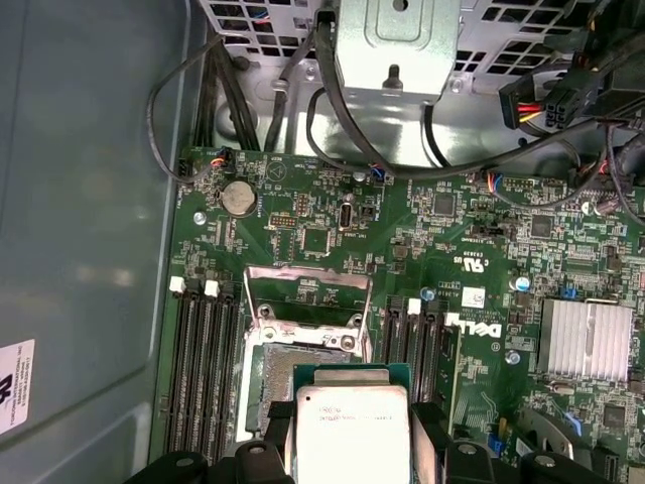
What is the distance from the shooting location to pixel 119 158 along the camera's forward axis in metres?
0.185

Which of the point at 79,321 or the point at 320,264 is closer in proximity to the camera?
the point at 79,321

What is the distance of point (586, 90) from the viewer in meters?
0.151

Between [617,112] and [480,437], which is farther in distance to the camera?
[480,437]

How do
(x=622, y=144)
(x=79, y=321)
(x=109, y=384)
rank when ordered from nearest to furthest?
(x=79, y=321), (x=109, y=384), (x=622, y=144)

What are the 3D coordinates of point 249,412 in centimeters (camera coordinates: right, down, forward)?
(-4.4, 10.0, 23.9)

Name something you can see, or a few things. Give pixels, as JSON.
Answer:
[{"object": "cover", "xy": [307, 275]}]

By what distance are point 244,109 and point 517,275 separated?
0.197m

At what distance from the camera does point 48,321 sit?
0.150 m

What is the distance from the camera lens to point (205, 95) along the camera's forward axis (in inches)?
10.26

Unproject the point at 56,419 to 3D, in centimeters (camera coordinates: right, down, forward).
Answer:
(-10.8, 7.0, 16.0)

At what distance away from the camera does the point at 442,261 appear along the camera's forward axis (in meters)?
0.237

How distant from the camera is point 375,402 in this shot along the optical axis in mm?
144

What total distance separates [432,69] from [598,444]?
232mm

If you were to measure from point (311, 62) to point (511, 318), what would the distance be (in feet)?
0.653

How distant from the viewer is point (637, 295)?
0.230m

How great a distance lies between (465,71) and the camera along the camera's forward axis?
24.3 cm
